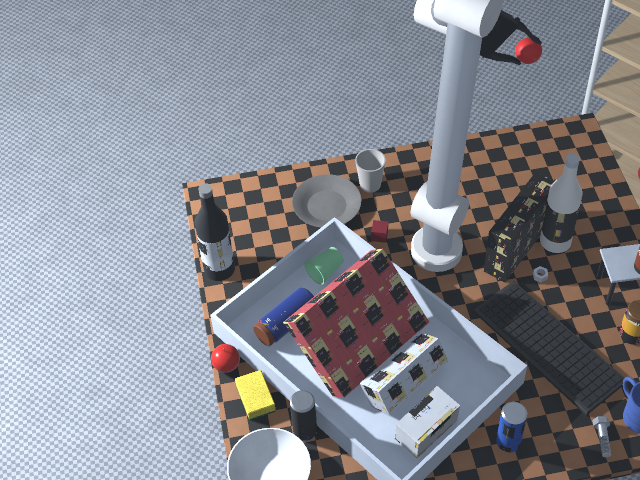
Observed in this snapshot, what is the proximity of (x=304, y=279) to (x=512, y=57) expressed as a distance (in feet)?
2.38

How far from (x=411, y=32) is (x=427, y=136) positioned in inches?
22.05

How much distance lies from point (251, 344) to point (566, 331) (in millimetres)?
725

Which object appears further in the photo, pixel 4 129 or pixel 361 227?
pixel 4 129

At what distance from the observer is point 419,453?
7.969 ft

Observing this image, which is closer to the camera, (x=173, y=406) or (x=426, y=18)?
(x=426, y=18)

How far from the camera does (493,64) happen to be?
171.53 inches

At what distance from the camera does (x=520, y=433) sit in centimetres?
238.2

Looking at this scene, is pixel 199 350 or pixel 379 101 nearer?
pixel 199 350

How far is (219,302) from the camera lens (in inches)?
106.78

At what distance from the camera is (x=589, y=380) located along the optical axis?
2.53 meters

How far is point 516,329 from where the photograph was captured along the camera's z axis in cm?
261.5

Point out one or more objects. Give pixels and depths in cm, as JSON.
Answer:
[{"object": "mug", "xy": [632, 405], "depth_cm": 241.0}, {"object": "cup", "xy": [370, 169], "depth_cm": 291.4}]

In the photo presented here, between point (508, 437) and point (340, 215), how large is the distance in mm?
752

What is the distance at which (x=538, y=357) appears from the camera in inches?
101.08

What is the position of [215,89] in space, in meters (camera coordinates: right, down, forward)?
(-0.398, -0.573, 4.328)

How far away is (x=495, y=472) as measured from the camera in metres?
2.42

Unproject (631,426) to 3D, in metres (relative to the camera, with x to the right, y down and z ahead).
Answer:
(0.673, 0.403, 2.457)
